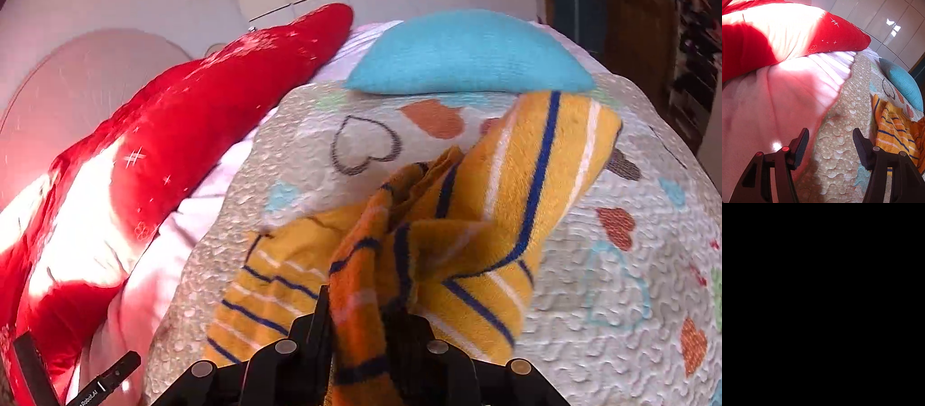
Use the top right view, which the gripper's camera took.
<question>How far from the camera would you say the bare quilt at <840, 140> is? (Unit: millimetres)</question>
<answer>152mm</answer>
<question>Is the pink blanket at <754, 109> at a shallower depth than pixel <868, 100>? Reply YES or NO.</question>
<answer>YES</answer>
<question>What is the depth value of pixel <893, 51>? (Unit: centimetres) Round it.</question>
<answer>137cm</answer>
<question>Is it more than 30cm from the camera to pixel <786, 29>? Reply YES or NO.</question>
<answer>NO</answer>
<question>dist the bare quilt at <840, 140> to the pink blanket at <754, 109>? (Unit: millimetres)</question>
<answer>155mm</answer>
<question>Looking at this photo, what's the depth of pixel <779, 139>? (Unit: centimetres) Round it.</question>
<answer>12cm</answer>
